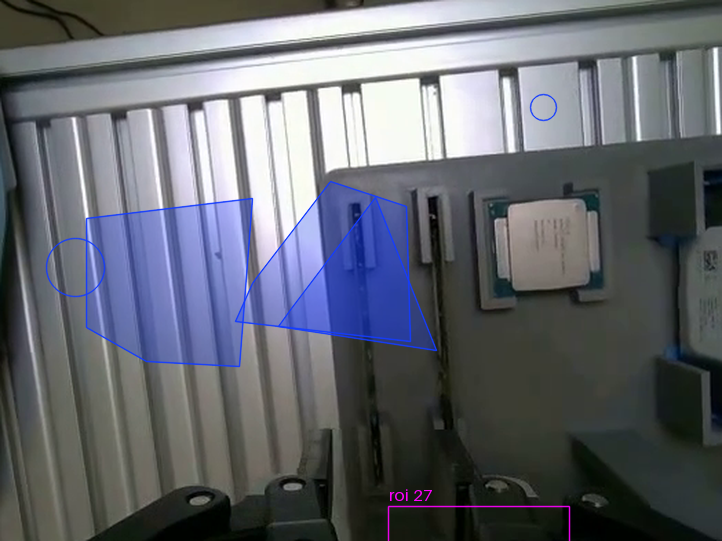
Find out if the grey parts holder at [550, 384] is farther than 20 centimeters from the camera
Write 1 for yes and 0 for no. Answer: 1
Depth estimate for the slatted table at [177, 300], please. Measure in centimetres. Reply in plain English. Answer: The z-distance from the camera to the slatted table at [177, 300] is 28.9 centimeters.
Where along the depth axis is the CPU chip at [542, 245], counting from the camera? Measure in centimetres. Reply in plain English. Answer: From where the picture was taken, the CPU chip at [542, 245] is about 26.1 centimeters away.
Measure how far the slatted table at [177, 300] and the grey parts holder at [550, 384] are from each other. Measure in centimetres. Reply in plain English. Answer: A string stretched from the slatted table at [177, 300] to the grey parts holder at [550, 384] would measure 20.0 centimeters.
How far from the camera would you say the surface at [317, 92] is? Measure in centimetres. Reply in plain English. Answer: In camera coordinates, the surface at [317, 92] has a depth of 28.4 centimeters.
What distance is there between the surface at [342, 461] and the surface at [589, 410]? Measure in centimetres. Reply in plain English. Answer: As the crow flies, the surface at [342, 461] to the surface at [589, 410] is 13.1 centimeters.
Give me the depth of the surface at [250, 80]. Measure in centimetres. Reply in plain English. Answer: Seen from the camera, the surface at [250, 80] lies at a depth of 28.3 centimeters.
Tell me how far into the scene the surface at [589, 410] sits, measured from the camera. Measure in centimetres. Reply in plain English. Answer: From where the picture was taken, the surface at [589, 410] is about 27.8 centimeters away.
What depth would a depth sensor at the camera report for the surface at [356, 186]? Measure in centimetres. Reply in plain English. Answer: The scene depth at the surface at [356, 186] is 27.4 centimeters.
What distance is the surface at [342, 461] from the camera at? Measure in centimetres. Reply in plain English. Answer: Along the camera's viewing axis, the surface at [342, 461] is 28.8 centimeters out.
